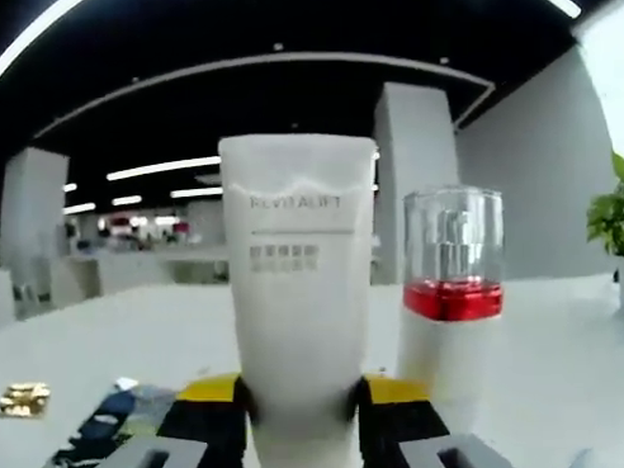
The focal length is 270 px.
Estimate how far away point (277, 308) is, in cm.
8.4
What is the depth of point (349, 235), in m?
0.085
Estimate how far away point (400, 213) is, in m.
2.235
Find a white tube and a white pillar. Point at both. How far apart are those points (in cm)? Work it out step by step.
White tube: pixel (298, 190), depth: about 8.1 cm
White pillar: pixel (414, 132), depth: about 221.9 cm
Gap across the image: about 158.2 cm
Depth gap = 221.9 - 8.1 = 213.8 cm
Total distance = sqrt(gap across the image^2 + depth gap^2) = sqrt(158.2^2 + 213.8^2) = 266.0 cm
